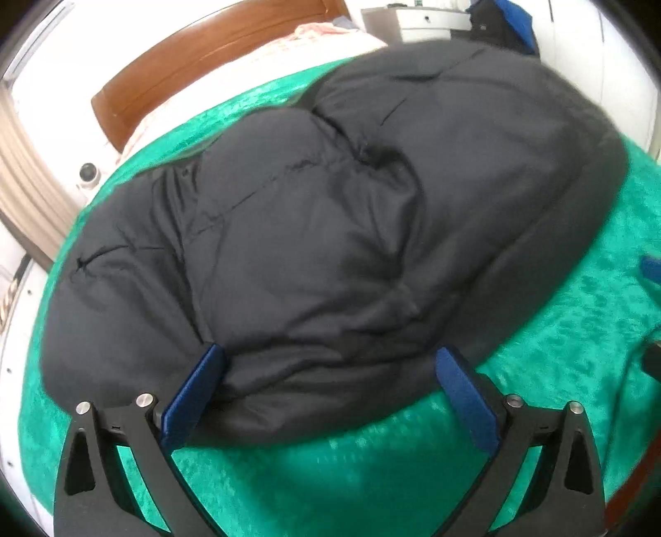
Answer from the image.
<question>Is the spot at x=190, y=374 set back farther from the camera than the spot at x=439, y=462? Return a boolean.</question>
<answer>false</answer>
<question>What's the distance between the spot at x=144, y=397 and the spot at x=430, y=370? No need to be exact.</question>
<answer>13 cm</answer>
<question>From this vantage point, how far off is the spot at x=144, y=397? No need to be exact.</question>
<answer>6 cm</answer>
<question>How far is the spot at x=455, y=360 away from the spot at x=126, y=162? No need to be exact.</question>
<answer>124 cm</answer>
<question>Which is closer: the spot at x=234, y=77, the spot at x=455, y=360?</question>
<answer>the spot at x=455, y=360</answer>
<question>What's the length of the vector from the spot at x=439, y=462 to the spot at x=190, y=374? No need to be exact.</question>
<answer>14 cm</answer>
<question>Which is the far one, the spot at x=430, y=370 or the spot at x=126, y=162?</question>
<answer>the spot at x=126, y=162</answer>
